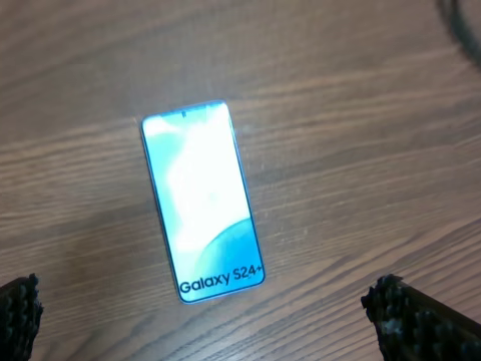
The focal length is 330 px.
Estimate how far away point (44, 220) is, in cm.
26.5
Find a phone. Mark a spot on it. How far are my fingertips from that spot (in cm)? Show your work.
Where the fingertips would meet: pixel (192, 296), depth ≈ 9.5 cm
Phone: pixel (188, 134), depth ≈ 27.5 cm
Forward = object depth − fingertip depth = 27.5 − 9.5 = 18.0 cm
Right of the fingertips ≈ -0.5 cm
Down from the fingertips ≈ -7.3 cm
Total distance = √(forward² + right² + down²) = √(18.0² + (-0.5)² + (-7.3)²) = 19.4 cm
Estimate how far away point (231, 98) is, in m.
0.287
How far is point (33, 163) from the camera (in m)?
0.266
